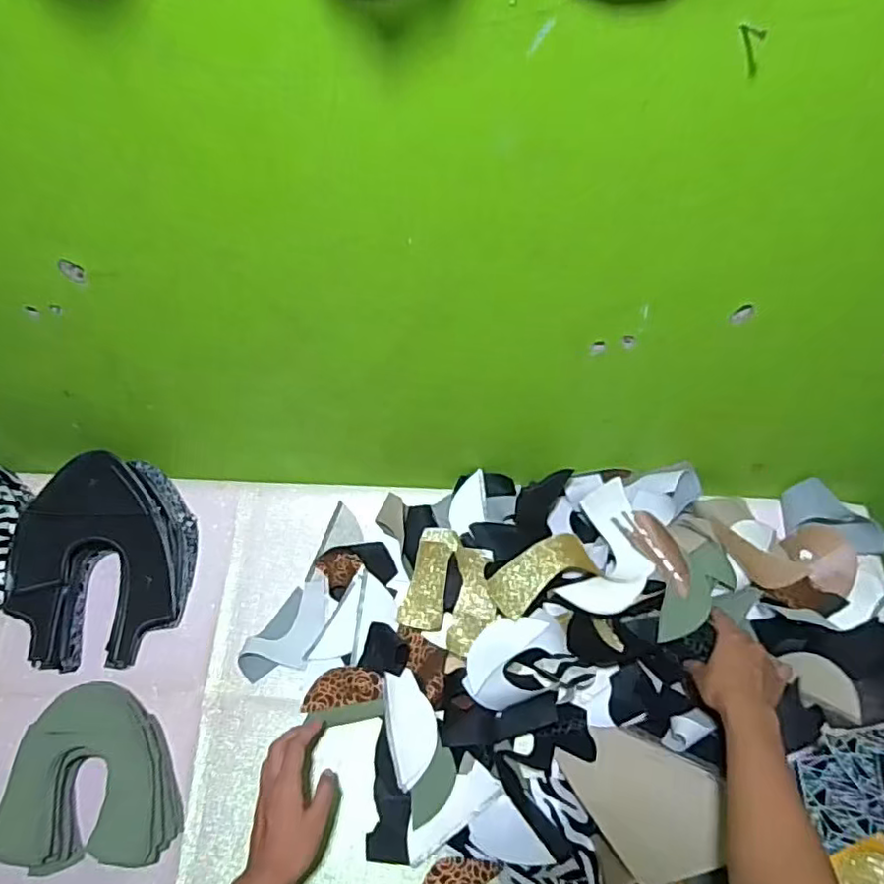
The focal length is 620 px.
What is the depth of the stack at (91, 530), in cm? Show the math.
Edges: (108, 452), (108, 668)
Real span ≈ 25.1 cm
Span in pixels = 668 - 452 = 216 px
Depth = focal length · real span / span in pixels = 620 · 25.1 / 216 = 72.0 cm
